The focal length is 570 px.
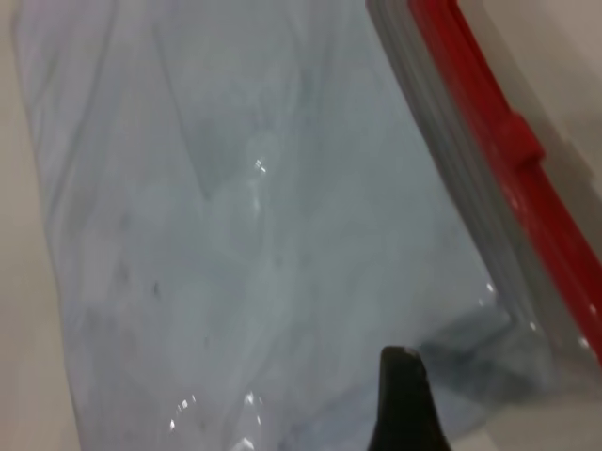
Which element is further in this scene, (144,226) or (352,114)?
(144,226)

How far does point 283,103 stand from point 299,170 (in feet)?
0.085

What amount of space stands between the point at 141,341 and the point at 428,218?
0.139 meters

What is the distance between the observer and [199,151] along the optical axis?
0.739 ft

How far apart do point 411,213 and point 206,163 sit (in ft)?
0.307

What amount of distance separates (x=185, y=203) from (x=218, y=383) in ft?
0.234

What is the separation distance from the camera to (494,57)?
0.148m

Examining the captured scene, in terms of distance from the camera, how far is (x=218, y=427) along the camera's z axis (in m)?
0.206

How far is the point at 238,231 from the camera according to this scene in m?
0.207

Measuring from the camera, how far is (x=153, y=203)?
24.2 cm

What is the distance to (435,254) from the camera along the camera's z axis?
0.154 m

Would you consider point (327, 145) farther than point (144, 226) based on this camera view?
No

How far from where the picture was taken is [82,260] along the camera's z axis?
276mm

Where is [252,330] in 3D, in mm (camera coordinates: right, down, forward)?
(-15, 35, 198)

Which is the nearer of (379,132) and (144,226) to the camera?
(379,132)

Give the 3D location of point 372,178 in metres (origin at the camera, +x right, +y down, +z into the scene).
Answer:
(0.023, -0.015, 0.170)

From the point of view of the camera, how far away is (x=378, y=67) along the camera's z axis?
17.2 cm

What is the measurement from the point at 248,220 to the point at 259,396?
61mm

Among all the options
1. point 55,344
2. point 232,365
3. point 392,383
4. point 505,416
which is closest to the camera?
point 392,383

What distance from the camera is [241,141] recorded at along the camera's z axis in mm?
210

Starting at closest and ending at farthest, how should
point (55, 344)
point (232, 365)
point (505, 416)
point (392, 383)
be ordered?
point (392, 383)
point (505, 416)
point (232, 365)
point (55, 344)

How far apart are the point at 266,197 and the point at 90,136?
0.125m

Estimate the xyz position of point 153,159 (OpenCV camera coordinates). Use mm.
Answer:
(-61, -30, 245)
